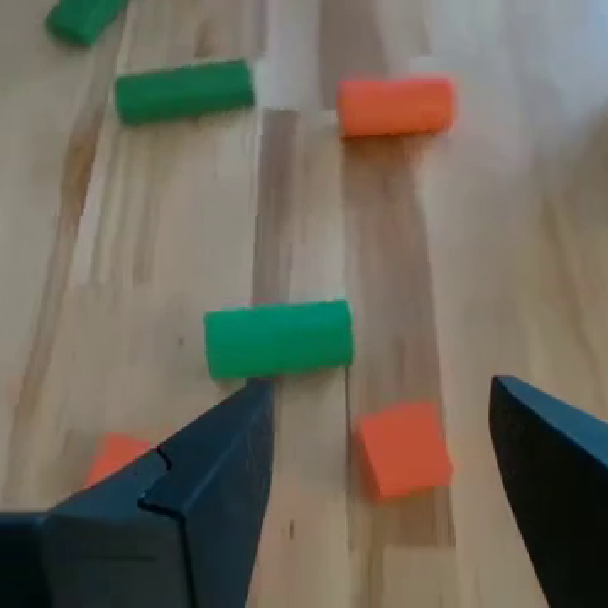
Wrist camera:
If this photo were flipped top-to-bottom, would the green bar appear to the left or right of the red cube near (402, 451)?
Left

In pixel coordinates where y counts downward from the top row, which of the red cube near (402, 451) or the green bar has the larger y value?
The red cube

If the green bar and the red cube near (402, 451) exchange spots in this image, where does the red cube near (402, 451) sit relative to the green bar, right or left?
Left

